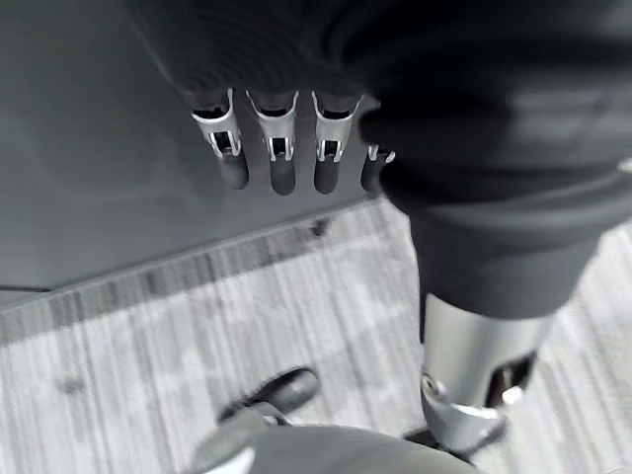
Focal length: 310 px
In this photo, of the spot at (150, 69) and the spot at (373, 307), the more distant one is the spot at (373, 307).
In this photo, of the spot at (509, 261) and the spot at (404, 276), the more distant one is the spot at (404, 276).
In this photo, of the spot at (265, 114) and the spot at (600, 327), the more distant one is the spot at (600, 327).
